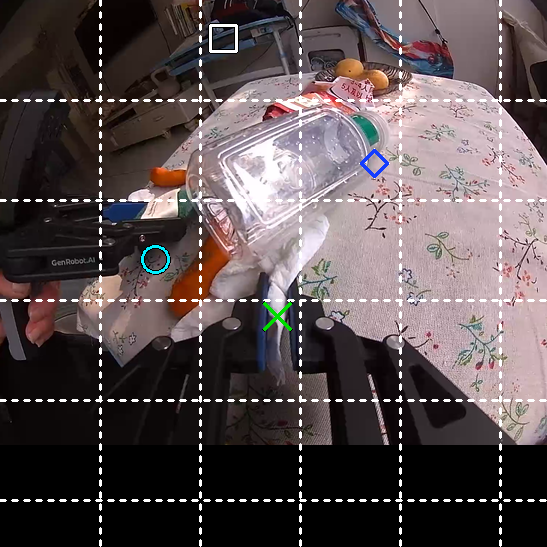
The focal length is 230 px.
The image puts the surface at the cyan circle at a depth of seventeen centimetres.
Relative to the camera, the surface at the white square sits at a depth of seventy-eight centimetres.
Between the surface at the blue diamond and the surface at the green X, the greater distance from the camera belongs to the surface at the blue diamond.
